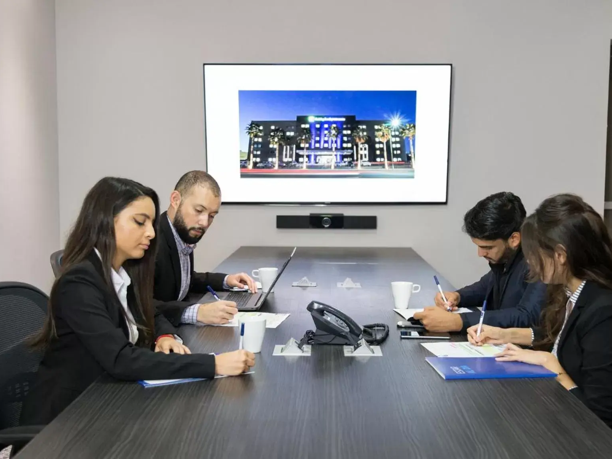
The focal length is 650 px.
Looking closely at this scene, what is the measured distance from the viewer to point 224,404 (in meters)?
1.42

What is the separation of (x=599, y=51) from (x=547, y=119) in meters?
0.60

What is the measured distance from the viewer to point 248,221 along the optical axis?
15.6ft

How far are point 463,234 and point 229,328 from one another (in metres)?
2.94

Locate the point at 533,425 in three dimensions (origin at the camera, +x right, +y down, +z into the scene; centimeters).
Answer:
(46, 40, 130)

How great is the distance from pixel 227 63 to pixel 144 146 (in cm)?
85

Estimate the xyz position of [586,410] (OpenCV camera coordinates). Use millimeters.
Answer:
(603, 389, 1377)

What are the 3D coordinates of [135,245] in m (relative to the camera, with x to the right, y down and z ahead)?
(-0.51, 0.05, 1.94)

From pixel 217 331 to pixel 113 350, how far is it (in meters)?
0.52

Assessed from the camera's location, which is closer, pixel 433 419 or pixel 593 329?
pixel 433 419

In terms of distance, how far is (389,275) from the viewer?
10.9ft

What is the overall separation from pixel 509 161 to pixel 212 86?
2.20m

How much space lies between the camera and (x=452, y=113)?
182 inches

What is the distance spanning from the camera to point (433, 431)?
1.27 metres

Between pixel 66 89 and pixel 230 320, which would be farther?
pixel 66 89

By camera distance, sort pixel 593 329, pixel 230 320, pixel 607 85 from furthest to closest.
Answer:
pixel 607 85 → pixel 230 320 → pixel 593 329

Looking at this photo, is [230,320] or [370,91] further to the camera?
[370,91]

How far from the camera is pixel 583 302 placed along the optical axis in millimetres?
1759

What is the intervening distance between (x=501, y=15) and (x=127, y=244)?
3.61 metres

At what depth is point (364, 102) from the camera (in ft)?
15.2

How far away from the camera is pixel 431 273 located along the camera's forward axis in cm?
344

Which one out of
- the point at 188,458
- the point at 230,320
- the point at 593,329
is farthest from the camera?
the point at 230,320

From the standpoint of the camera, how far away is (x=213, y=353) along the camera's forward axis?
6.07 feet
